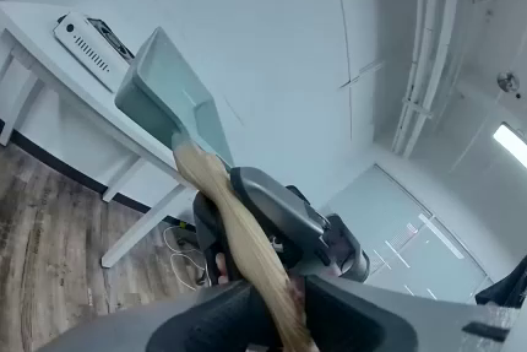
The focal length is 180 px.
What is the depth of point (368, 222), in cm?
240.7
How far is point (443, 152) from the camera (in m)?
2.236
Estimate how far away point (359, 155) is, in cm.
279.2
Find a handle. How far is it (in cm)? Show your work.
Pixel: (251, 245)
Opposite edges: (233, 257), (267, 238)
Size in pixels = √((267 - 233)² + (257 - 238)²) = 39 px
Actual size ≈ 2.3 cm
Depth = focal length × actual size / size in pixels = 180 × 2.3 / 39 = 10.6 cm
